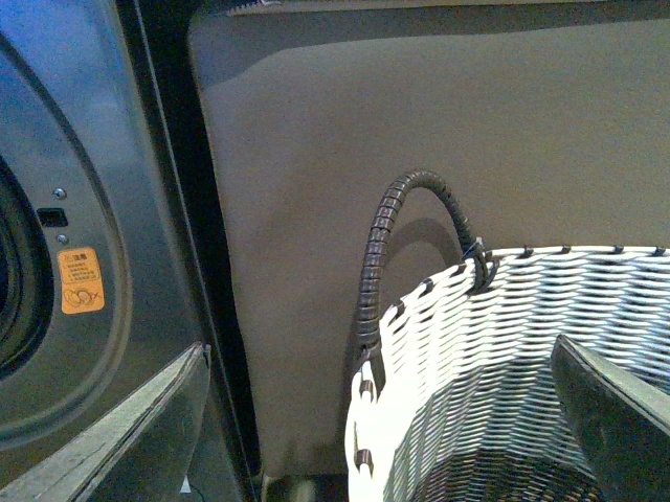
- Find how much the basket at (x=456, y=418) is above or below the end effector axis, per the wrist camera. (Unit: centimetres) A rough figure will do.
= 25 down
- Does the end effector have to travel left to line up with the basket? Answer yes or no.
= no
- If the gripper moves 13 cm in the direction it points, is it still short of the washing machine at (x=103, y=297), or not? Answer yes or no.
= yes
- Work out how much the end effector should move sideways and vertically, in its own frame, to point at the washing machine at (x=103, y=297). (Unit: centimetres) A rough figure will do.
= 19 to the left; 12 down
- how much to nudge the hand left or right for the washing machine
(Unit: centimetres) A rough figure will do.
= 19 to the left
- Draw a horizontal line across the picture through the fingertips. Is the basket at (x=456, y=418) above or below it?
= below
